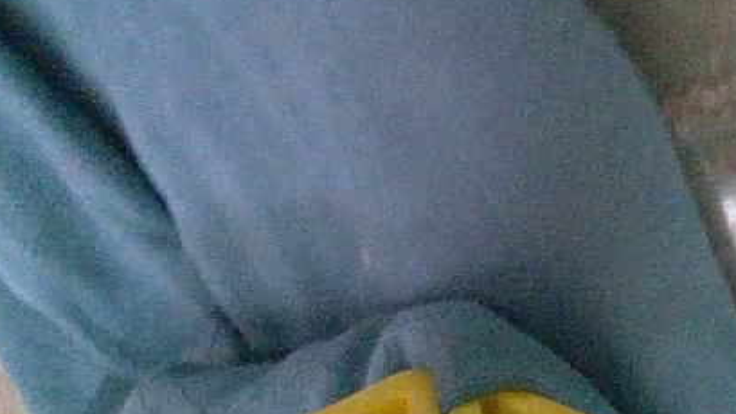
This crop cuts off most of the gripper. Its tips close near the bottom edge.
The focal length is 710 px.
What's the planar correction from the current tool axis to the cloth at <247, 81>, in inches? Left: 1.3in, up: 1.2in.
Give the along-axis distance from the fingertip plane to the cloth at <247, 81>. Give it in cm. Approx. 3.8cm.
